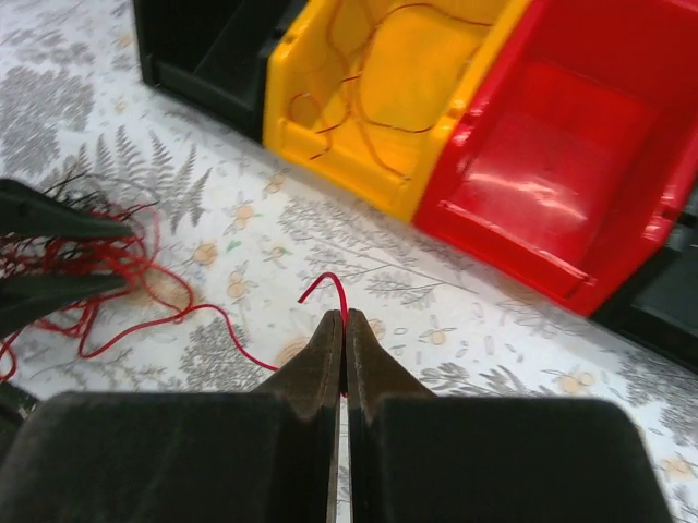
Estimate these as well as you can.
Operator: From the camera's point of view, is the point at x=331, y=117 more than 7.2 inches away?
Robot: yes
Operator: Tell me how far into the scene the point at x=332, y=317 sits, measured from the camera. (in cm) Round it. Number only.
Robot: 13
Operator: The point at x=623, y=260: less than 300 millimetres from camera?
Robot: yes
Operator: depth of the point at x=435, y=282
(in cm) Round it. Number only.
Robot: 30
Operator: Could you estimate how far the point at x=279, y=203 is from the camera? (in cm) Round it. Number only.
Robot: 33
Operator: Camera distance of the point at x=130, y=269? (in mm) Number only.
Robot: 337
